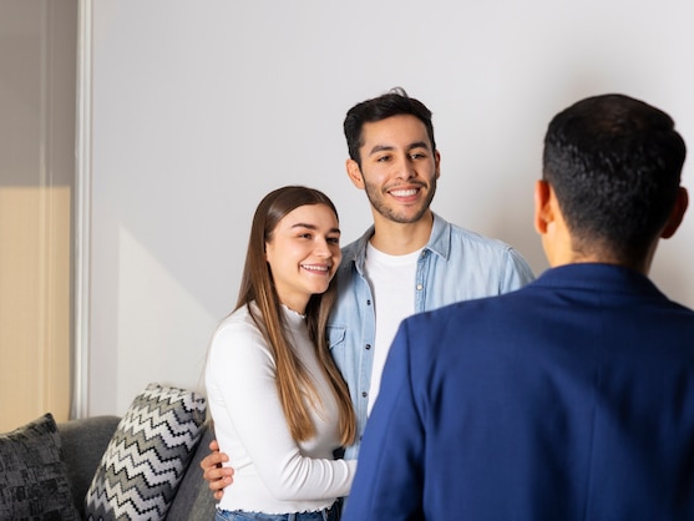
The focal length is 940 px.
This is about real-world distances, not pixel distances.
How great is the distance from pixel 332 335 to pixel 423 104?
71 cm

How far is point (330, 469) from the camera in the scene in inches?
84.7

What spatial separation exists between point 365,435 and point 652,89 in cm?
153

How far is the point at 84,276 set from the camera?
415 cm

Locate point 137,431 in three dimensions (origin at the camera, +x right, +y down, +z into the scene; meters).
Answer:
(-0.75, 0.62, 3.38)

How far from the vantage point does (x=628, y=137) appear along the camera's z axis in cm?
116

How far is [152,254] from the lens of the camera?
3.87 metres

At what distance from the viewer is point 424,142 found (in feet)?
8.04

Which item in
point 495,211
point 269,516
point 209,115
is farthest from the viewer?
point 209,115

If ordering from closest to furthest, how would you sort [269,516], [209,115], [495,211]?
[269,516], [495,211], [209,115]

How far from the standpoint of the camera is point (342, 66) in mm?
3170

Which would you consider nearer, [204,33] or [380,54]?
[380,54]

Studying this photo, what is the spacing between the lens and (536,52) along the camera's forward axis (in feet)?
8.80

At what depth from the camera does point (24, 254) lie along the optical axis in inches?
155

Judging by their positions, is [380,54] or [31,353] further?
[31,353]

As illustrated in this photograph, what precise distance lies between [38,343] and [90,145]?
34.9 inches

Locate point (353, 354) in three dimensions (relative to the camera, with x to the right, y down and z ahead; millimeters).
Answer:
(16, 242, 2428)

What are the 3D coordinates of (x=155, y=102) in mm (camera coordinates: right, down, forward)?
(-785, -645, 3849)

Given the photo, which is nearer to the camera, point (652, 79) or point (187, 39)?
point (652, 79)

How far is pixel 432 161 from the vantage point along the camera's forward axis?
2464 millimetres

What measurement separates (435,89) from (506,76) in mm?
246

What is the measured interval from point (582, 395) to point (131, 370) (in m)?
3.11

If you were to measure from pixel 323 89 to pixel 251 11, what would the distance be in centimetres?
49
